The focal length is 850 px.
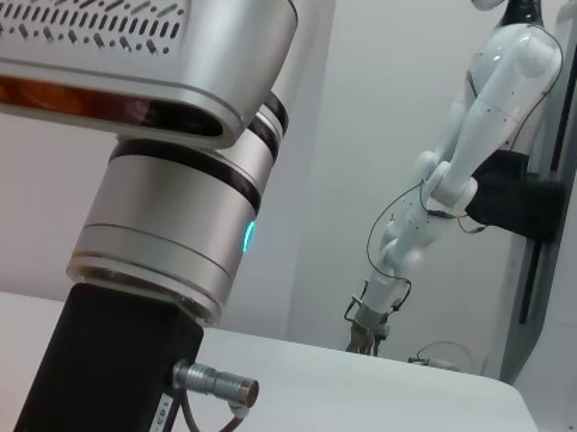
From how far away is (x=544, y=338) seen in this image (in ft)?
6.463

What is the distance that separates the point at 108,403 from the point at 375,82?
2497 mm

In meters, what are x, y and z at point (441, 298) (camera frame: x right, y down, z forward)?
(0.476, 0.256, 2.661)

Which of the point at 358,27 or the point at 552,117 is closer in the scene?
the point at 552,117

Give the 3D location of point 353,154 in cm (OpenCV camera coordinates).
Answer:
(20.6, -19.5, 273.3)

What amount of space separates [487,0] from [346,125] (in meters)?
0.808

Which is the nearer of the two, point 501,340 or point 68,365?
point 68,365

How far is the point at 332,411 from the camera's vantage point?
604 mm

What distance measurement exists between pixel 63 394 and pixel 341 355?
0.482 meters

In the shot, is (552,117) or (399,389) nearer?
(399,389)

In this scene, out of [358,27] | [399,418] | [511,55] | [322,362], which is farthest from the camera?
[358,27]

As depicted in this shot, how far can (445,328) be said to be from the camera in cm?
266.6

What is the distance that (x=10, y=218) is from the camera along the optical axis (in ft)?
2.620

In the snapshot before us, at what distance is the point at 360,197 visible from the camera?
2.750 m

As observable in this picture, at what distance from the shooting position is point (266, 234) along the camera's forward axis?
799 millimetres

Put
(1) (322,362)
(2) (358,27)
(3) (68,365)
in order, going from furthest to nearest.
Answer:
(2) (358,27)
(1) (322,362)
(3) (68,365)

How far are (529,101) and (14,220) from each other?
1.304 m

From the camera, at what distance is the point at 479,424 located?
62.4 centimetres

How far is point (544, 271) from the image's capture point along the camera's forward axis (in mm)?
1984

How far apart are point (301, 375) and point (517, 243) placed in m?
1.506

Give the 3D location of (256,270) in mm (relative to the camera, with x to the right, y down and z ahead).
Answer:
(-30, 51, 805)

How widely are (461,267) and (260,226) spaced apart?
1.940 meters

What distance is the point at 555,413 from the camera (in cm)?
200.4
